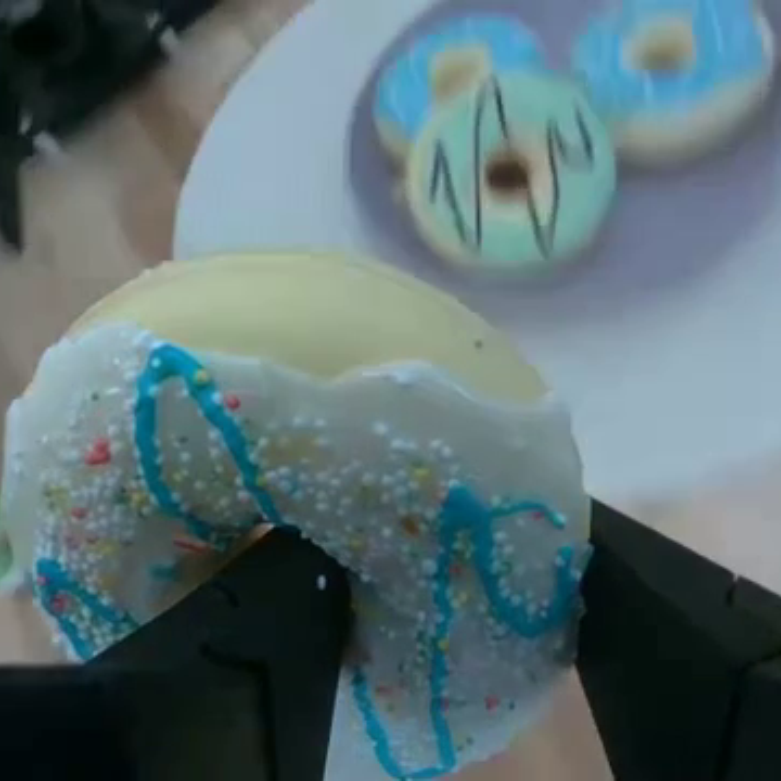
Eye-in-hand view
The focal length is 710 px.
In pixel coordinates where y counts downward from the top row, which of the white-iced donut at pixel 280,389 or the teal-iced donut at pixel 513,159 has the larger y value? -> The white-iced donut
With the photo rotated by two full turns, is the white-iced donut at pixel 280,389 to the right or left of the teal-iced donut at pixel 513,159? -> Left
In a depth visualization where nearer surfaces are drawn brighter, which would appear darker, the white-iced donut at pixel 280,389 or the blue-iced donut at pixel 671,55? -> The blue-iced donut
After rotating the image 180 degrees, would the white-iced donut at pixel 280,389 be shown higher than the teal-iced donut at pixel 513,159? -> Yes
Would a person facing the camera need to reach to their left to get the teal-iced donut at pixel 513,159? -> Yes
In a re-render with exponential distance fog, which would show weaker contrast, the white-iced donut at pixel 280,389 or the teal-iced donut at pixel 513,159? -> The teal-iced donut
